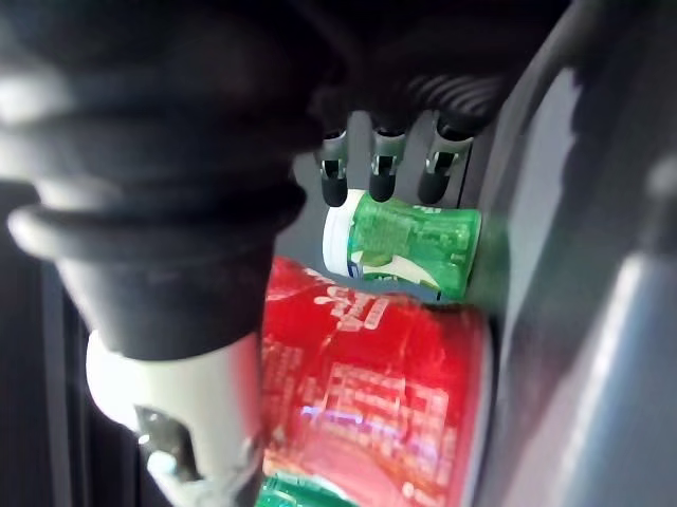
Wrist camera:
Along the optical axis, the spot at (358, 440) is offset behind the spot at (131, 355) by 3 cm.
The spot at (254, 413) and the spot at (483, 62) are 10 cm apart.
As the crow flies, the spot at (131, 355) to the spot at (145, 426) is 2 cm.
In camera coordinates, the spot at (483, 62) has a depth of 7 cm.
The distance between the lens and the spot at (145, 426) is 7 cm.
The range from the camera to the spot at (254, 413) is 8 cm.
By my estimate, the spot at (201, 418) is 7 cm from the camera.
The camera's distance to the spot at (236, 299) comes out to 6 cm.
